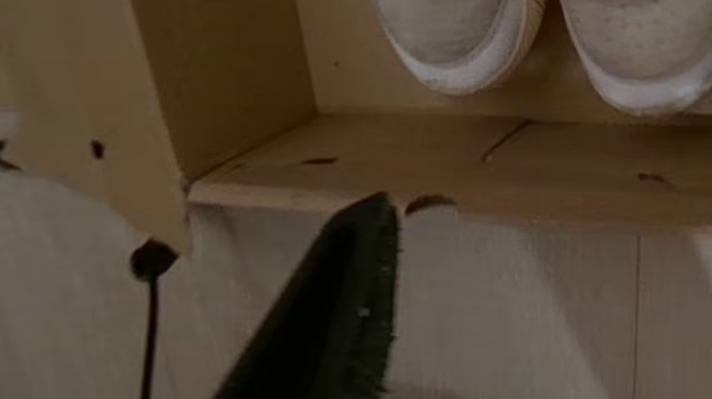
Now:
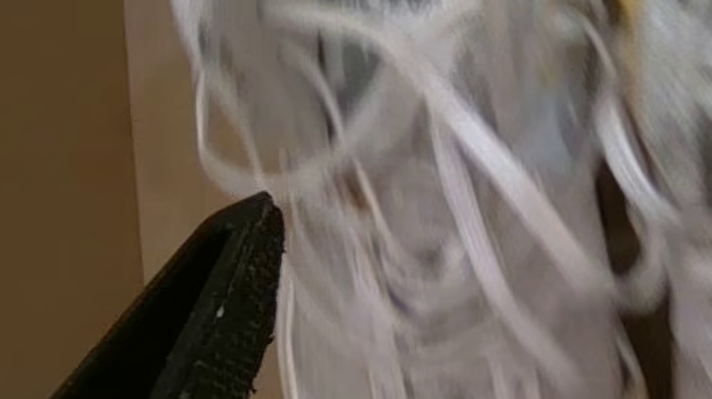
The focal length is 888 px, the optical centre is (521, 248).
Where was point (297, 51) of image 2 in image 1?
out of view
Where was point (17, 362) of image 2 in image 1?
out of view
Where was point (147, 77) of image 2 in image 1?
out of view
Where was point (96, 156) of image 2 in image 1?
out of view
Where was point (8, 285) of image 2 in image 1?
out of view
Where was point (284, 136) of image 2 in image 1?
out of view
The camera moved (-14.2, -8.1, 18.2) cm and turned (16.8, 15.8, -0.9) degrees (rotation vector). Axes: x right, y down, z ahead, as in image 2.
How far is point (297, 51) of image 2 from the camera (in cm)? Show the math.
Same point in image 1: out of view, so can't triangulate
Estimated depth ≈ 22.0 cm
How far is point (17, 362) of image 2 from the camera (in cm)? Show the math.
Same point in image 1: out of view, so can't triangulate
Estimated depth ≈ 26.7 cm
